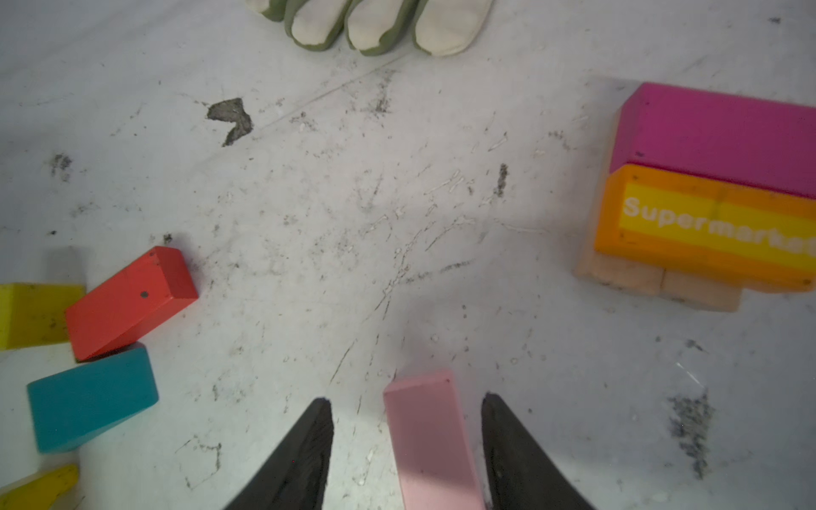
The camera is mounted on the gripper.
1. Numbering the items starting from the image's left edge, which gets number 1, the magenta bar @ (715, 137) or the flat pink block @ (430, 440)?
The flat pink block.
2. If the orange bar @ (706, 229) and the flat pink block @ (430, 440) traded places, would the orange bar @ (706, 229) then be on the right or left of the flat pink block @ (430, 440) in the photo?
Left.
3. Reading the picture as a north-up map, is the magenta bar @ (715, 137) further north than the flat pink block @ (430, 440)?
Yes.
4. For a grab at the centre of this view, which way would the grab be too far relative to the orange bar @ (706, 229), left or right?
Left.
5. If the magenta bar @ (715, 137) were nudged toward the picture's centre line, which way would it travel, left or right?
Left.
